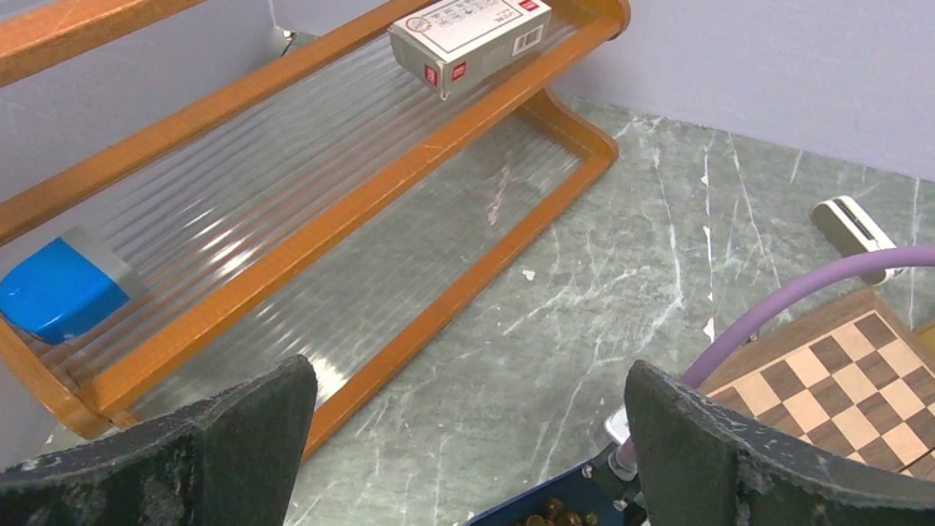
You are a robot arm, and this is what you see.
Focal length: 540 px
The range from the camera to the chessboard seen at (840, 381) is 0.469m.
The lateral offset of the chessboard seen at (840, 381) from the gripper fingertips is 0.311m right.
